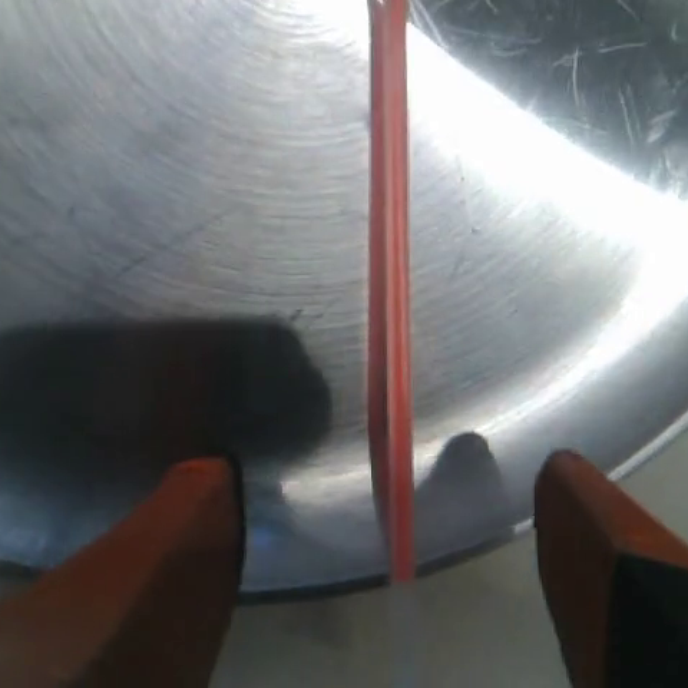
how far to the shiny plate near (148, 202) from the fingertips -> 7 centimetres, roughly.
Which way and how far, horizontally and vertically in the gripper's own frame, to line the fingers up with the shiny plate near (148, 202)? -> It's 5 centimetres to the left and 4 centimetres up.
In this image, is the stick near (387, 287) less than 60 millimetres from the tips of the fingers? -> Yep.
